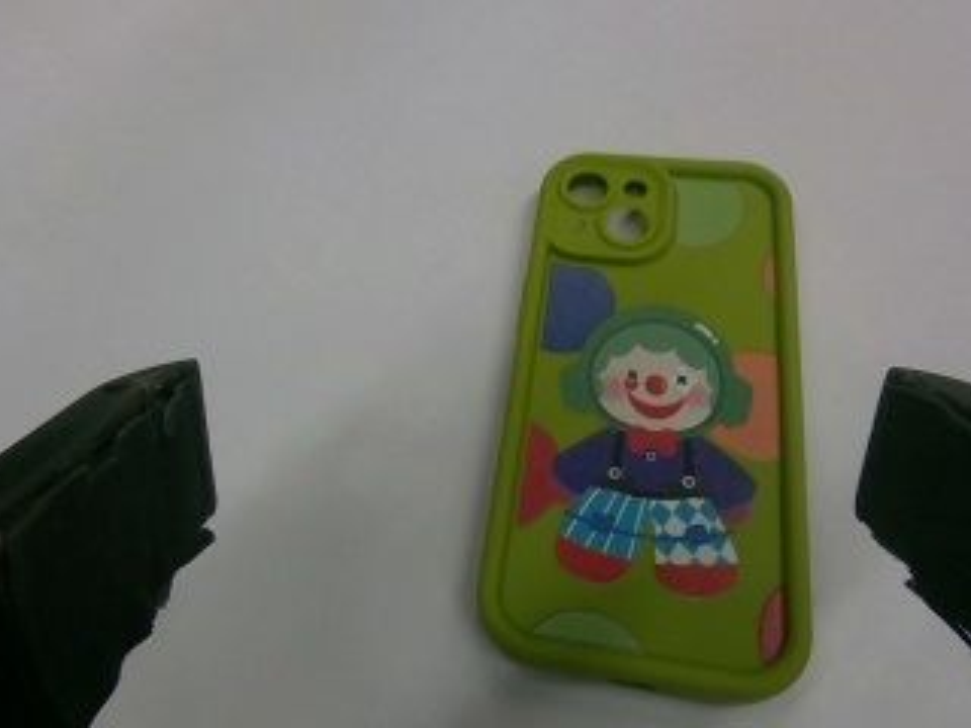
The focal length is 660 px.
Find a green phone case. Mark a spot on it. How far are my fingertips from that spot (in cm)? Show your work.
Where the fingertips would meet: pixel (529, 408), depth ≈ 11.4 cm
Green phone case: pixel (644, 583), depth ≈ 15.4 cm
Ahead = object depth - fingertip depth = 15.4 - 11.4 = 4.0 cm
Right of the fingertips ≈ 3.0 cm
Down from the fingertips ≈ 4.4 cm
Distance = √(ahead² + right² + down²) = √(4.0² + 3.0² + 4.4²) = 6.7 cm
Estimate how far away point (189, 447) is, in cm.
8.1
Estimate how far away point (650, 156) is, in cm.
20.6
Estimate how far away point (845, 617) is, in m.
0.157
